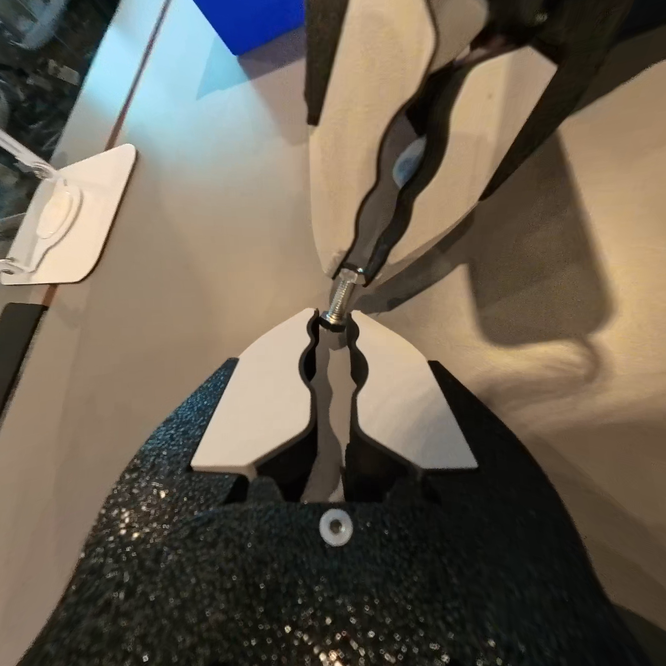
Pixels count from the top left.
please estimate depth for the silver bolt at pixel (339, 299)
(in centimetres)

~13.1cm.

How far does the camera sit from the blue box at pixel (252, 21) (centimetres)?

~24.6cm.

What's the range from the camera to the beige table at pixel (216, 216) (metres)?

~0.226m.

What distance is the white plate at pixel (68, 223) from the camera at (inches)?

~12.3in.

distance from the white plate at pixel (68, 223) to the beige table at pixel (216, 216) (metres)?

~0.223m.

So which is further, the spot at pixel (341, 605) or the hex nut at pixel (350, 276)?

The hex nut at pixel (350, 276).

